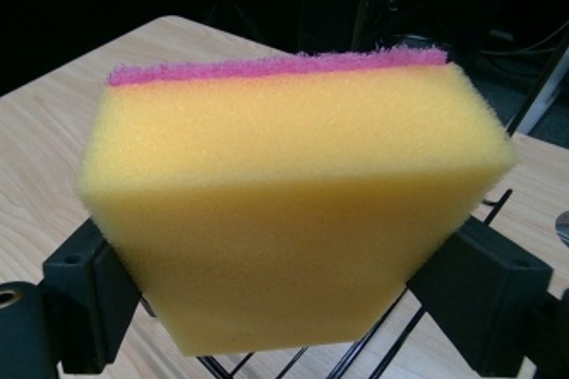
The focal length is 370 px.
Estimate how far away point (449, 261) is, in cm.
7.7
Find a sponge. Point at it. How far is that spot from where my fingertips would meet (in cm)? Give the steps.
Where the fingertips would meet: pixel (275, 227), depth ≈ 11.2 cm
Sponge: pixel (287, 194), depth ≈ 5.3 cm
Forward = object depth - fingertip depth = 5.3 - 11.2 = -5.9 cm
Right of the fingertips ≈ -0.3 cm
Down from the fingertips ≈ -0.8 cm
Distance = sqrt(forward^2 + right^2 + down^2) = sqrt((-5.9)^2 + (-0.3)^2 + (-0.8)^2) = 6.0 cm
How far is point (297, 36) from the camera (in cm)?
153.9
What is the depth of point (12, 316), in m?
0.059
